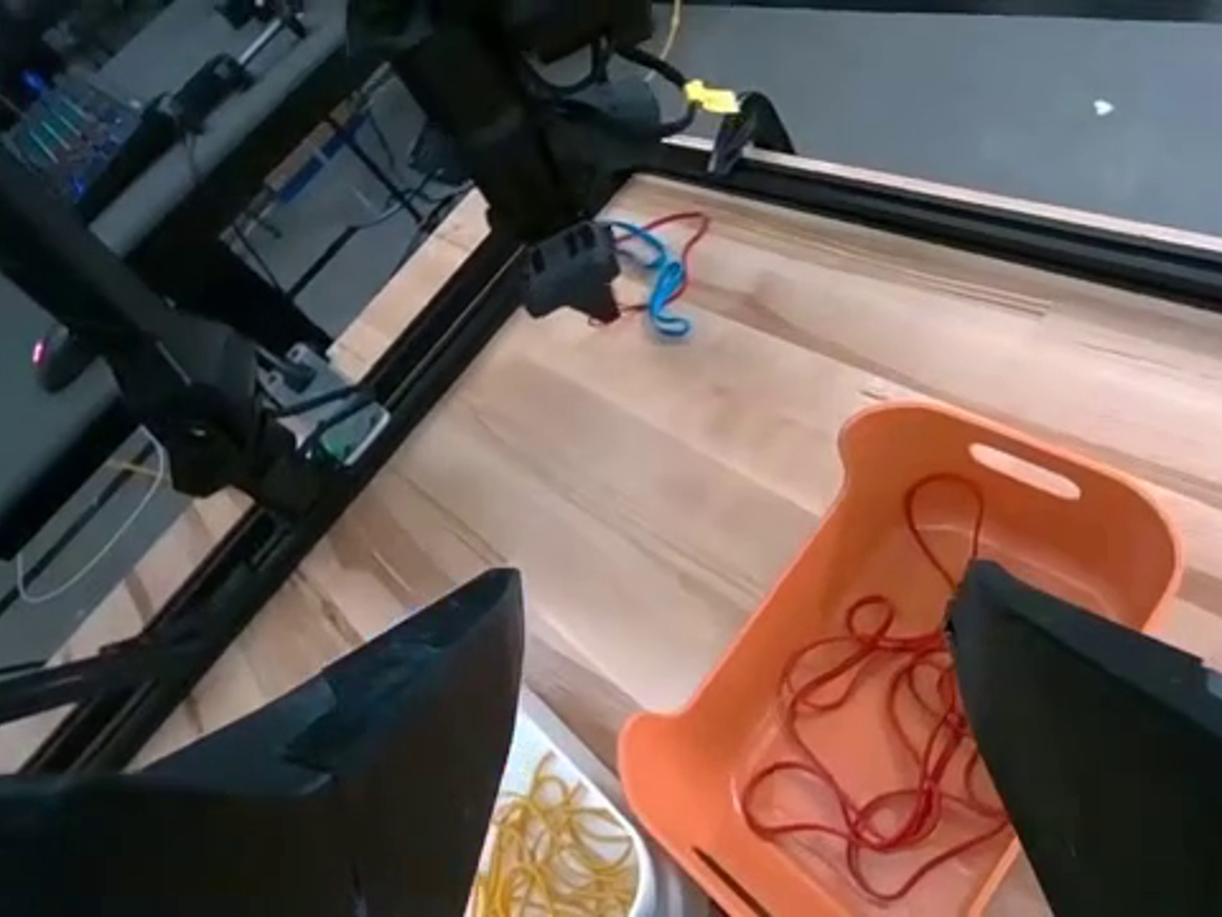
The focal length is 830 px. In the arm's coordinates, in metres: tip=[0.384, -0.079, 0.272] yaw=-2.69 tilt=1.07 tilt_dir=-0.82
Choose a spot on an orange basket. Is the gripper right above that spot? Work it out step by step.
Orange basket: at (1073, 526)
Where the gripper would land: (1049, 901)
Offset right in the picture ≈ 0.047 m
Offset up in the picture ≈ 0.131 m
Picture right, in the arm's axes = (cos(yaw), sin(yaw)) = (cos(-2.69), sin(-2.69)) = (-0.900, -0.436)
Picture up, in the arm's axes = (-sin(yaw), cos(yaw)) = (0.436, -0.900)
Move = offset right · picture right + offset up · picture up = 0.047 · (-0.900, -0.436) + 0.131 · (0.436, -0.900) = (0.015, -0.138) m
New position = tip + move = (0.384, -0.079) + (0.015, -0.138) = (0.399, -0.217) m
Length of the move = √(0.015² + (-0.138)²) = 0.139 m
Lined up (within 0.02 m)? 0.139 ≥ 0.02, so no
